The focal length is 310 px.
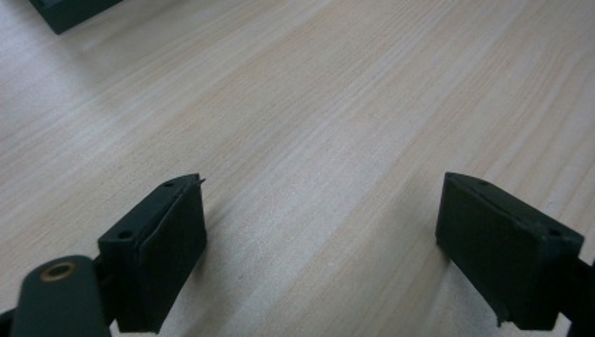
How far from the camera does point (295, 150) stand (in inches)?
4.73

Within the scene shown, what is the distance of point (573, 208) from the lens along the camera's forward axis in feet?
0.358

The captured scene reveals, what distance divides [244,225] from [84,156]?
0.231ft

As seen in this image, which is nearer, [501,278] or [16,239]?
[501,278]

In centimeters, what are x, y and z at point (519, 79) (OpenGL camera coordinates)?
(10.3, 4.1, -14.0)

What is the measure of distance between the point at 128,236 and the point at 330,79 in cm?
10.7

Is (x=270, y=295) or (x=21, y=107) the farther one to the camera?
(x=21, y=107)

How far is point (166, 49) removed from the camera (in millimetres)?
148

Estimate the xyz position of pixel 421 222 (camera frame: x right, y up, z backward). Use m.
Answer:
(0.043, -0.019, -0.106)

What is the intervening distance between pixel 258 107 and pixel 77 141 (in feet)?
0.243

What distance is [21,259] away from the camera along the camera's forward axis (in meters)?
0.099

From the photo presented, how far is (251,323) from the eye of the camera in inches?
3.56

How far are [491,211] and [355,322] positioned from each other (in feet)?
0.165

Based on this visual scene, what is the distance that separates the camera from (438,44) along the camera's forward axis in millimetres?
151

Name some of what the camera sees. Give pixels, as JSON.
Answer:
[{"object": "basket", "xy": [69, 11]}]

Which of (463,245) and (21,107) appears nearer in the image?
(463,245)

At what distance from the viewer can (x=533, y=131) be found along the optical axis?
0.412ft

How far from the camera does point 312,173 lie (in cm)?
11.5
